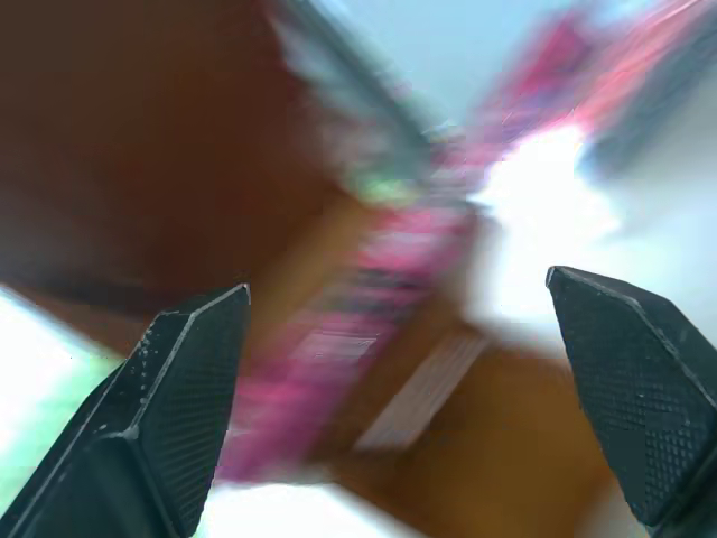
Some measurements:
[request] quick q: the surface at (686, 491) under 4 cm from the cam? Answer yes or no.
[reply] No
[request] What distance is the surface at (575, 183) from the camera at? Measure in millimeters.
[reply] It's 415 mm away.
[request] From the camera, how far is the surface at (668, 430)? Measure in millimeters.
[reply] Depth: 66 mm.
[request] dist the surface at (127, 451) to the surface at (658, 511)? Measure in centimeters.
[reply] Close to 7.9 cm.
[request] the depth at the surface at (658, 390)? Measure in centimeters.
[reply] Close to 6.7 cm.
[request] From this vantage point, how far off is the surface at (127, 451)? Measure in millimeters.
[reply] About 58 mm.
